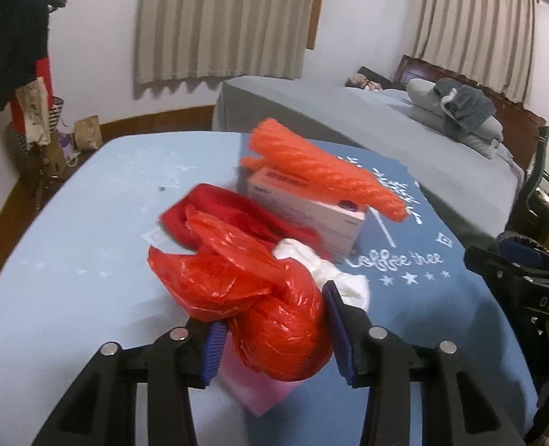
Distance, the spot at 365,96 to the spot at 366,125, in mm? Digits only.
1041
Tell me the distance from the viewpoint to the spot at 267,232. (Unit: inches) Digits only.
8.2
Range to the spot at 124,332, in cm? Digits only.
13.8
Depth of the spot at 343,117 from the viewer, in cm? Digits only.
87.9
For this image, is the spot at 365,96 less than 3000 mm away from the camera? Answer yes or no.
Yes
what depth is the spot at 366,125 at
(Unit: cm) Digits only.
83.9
